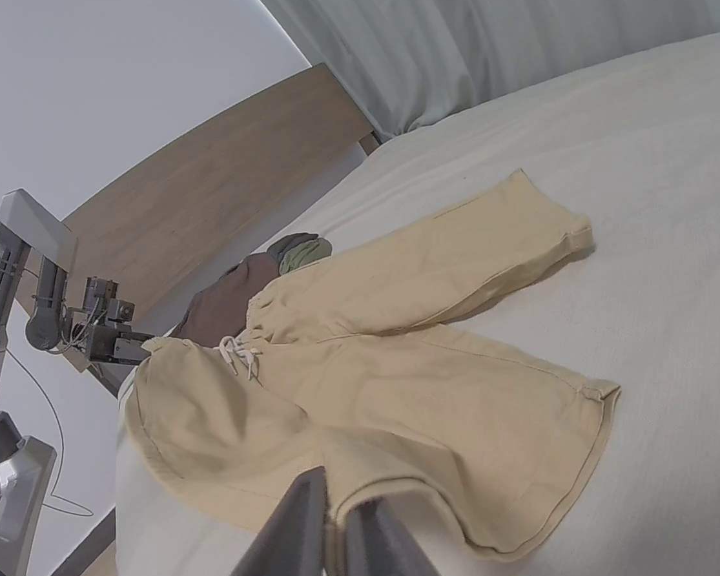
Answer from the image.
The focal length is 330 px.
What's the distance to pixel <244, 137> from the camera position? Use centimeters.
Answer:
~113.7 cm
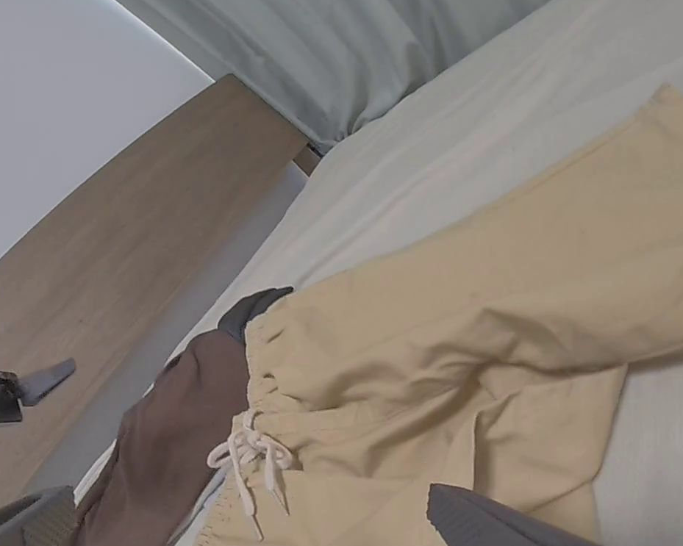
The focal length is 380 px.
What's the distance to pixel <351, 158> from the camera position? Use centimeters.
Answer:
~100.1 cm
